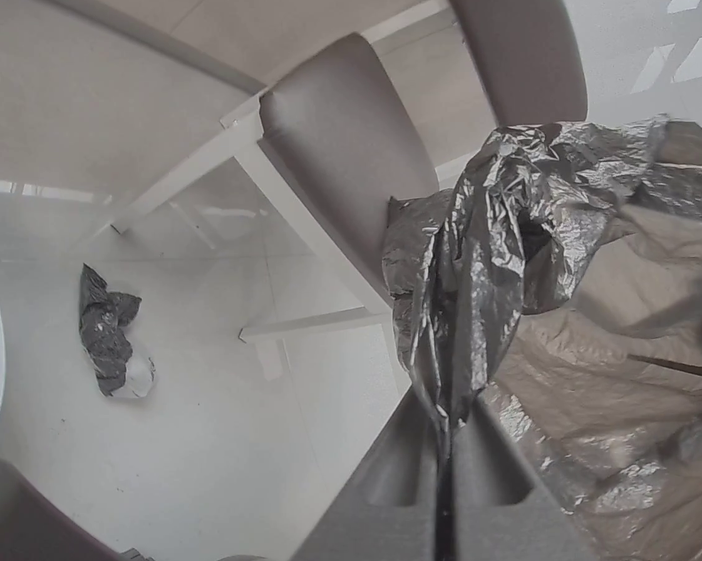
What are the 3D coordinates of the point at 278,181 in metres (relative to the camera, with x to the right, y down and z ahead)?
(-0.082, -0.105, 0.350)

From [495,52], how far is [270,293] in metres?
0.726

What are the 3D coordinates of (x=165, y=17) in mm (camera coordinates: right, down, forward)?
(-375, -441, 449)

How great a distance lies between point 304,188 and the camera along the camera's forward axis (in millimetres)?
319

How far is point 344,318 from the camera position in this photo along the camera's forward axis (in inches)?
22.33

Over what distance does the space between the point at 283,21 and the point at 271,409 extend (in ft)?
2.685

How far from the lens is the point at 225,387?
26.57 inches

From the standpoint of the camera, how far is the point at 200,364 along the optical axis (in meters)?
0.640

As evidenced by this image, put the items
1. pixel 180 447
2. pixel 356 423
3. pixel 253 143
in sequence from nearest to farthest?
pixel 253 143 → pixel 180 447 → pixel 356 423

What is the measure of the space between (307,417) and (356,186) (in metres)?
0.685

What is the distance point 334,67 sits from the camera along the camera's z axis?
347 mm

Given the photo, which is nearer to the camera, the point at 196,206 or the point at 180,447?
the point at 180,447

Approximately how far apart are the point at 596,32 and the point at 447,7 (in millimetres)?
785

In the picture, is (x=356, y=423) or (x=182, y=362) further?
(x=356, y=423)

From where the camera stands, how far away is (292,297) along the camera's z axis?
0.882 meters

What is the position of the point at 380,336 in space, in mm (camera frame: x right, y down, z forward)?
(102, 206, 1202)

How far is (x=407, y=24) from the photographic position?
450 mm

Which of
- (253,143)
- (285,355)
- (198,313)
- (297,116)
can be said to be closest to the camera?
(297,116)

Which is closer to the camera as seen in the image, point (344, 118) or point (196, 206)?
point (344, 118)

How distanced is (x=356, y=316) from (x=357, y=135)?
0.978 ft

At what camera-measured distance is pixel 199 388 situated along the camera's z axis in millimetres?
627

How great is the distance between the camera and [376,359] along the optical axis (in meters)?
1.151

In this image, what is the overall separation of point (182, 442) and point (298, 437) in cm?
30.1
